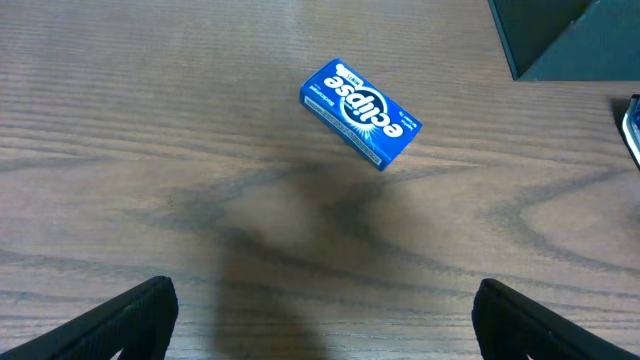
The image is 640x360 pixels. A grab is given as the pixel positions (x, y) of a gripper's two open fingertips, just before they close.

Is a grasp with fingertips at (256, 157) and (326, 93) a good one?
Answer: No

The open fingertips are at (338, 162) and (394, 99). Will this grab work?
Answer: Yes

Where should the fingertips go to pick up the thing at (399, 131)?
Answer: [[316, 146], [380, 86]]

